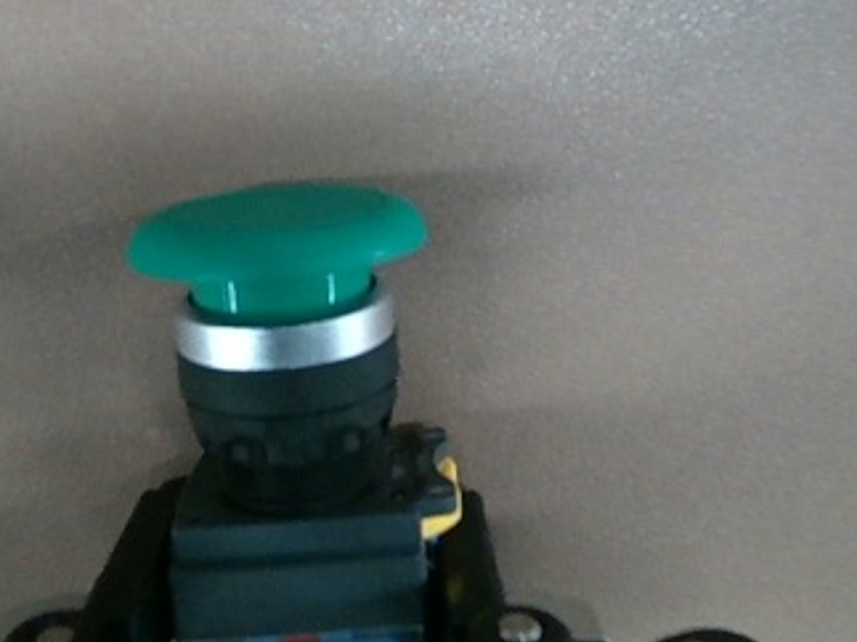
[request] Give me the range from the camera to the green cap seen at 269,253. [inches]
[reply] 5.0
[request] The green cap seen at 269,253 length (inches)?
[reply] 1.4
